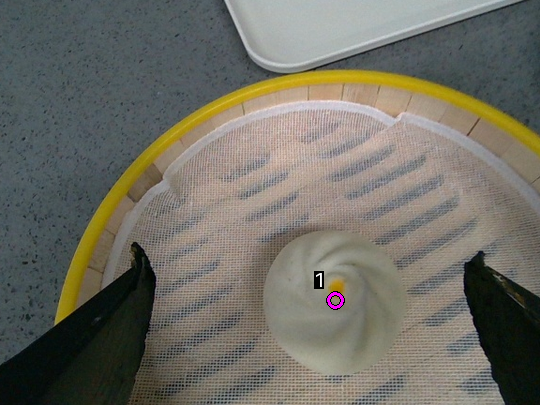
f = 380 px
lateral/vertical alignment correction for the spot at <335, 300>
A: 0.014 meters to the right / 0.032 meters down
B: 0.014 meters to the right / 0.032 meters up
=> A: 0.014 meters to the right / 0.032 meters down
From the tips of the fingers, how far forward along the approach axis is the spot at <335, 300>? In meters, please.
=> 0.021 meters
